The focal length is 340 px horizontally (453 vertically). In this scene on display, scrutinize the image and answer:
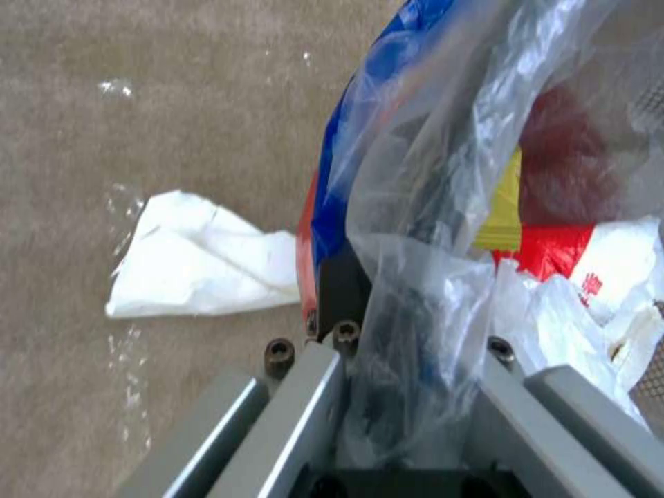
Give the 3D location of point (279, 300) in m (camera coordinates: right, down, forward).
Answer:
(-0.065, 0.049, 0.421)

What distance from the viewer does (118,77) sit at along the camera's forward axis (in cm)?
41.9

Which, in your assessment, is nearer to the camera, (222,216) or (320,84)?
(222,216)

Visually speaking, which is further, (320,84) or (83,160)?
(320,84)

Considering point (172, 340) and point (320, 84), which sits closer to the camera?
point (172, 340)

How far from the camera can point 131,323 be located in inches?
15.61

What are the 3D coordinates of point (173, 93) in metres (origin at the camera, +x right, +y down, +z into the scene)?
(-0.203, -0.150, 0.435)

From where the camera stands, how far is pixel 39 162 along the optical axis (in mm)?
388

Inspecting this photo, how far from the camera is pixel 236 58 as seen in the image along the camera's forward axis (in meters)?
0.460

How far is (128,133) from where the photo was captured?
0.416 m

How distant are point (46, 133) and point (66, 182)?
50 millimetres

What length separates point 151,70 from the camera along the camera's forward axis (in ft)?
1.409

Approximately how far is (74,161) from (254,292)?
9.57 inches

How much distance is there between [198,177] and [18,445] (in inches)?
11.36

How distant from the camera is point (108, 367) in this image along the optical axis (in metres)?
0.385

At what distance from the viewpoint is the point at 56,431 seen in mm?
367

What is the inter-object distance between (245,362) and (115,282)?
0.552ft

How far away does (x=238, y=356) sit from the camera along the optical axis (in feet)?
1.393

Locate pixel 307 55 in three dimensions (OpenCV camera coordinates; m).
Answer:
(-0.034, -0.209, 0.489)

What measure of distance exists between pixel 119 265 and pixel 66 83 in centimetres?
17.8

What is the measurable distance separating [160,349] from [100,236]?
123mm
